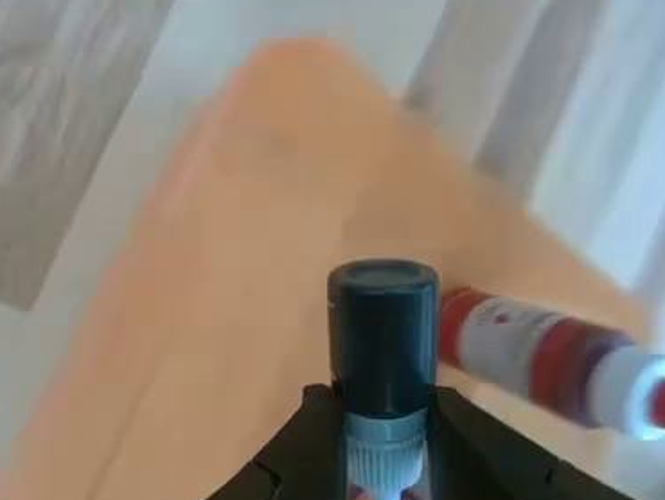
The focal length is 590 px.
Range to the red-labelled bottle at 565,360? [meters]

0.190 m

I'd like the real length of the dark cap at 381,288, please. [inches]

1.0 in

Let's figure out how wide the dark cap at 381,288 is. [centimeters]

1.7 cm

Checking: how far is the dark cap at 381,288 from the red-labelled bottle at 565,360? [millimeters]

122 mm

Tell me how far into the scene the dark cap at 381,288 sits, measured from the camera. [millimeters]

92 mm

